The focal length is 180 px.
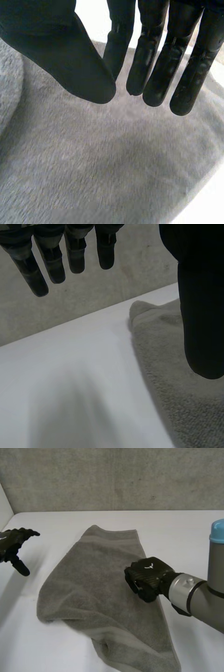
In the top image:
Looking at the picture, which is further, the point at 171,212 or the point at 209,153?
the point at 209,153

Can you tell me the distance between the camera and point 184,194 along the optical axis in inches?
7.81

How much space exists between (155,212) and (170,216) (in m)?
0.017

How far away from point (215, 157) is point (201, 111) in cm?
9.8

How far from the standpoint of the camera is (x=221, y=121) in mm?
320

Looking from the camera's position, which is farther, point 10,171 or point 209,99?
point 209,99

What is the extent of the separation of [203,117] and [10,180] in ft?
0.966

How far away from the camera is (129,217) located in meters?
0.168

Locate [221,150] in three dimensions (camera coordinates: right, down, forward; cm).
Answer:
(16.5, 5.8, 26.5)

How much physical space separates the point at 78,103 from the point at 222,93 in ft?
1.145

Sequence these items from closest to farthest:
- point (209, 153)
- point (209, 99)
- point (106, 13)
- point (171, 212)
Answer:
point (171, 212) < point (209, 153) < point (209, 99) < point (106, 13)

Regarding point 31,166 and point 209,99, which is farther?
point 209,99

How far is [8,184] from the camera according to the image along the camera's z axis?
173mm

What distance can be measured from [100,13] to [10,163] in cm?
73.2

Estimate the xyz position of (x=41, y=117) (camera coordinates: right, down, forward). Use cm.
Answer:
(-8.6, 0.7, 23.3)

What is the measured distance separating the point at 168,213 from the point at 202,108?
0.220 meters

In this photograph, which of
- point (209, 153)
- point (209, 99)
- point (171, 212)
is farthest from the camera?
point (209, 99)

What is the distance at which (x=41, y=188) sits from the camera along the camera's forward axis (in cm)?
17.2

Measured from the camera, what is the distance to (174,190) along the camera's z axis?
19.8cm

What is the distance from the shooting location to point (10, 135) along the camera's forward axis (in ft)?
0.688

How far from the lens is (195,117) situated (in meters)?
0.307

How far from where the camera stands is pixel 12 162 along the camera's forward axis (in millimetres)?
188

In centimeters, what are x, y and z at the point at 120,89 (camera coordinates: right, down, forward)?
(1.5, -3.9, 31.9)
